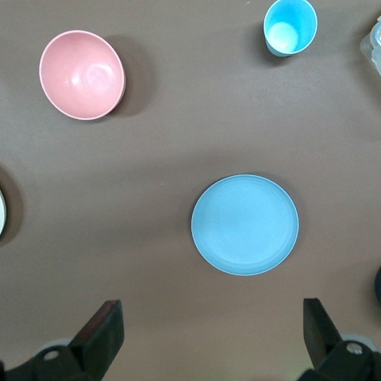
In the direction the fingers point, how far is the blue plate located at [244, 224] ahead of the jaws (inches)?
16.8 inches.
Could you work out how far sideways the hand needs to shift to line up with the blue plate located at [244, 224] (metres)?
Looks like 0.035 metres to the right.
